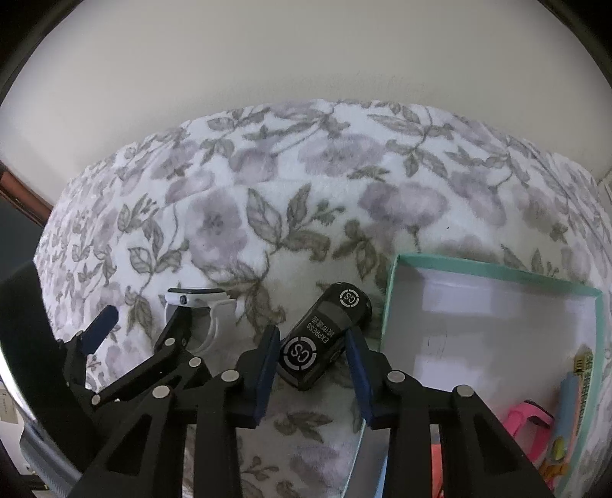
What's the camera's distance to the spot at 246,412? ~6.4 cm
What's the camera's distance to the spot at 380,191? ~17.3 cm
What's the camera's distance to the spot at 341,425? ~12.6 cm
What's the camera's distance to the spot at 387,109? ~21.2 cm
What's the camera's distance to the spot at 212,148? ~23.3 cm
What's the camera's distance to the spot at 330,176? ~18.7 cm
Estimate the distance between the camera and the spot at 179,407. ~6.3 cm
